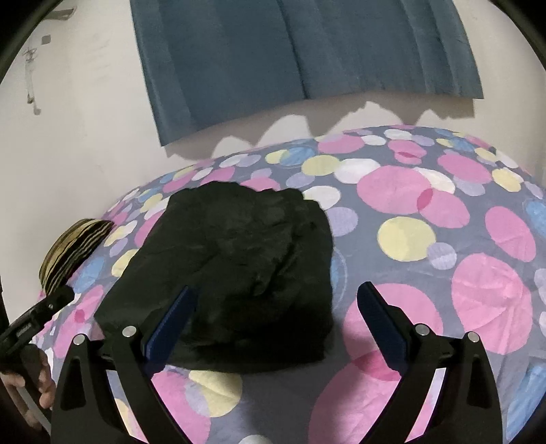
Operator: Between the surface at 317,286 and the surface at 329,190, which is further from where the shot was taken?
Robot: the surface at 329,190
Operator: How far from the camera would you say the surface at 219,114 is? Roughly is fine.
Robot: 69 centimetres
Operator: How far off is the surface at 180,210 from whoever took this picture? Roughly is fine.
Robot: 28 centimetres
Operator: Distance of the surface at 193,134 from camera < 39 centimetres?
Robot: no
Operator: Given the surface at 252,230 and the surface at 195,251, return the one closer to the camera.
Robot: the surface at 195,251
